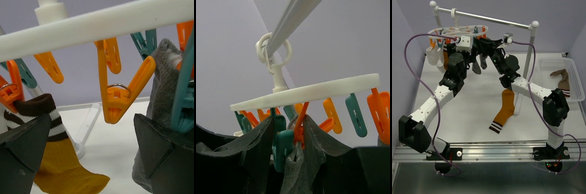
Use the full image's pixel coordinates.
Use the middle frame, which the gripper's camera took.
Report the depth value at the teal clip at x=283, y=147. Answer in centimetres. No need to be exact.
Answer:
About 14 cm.
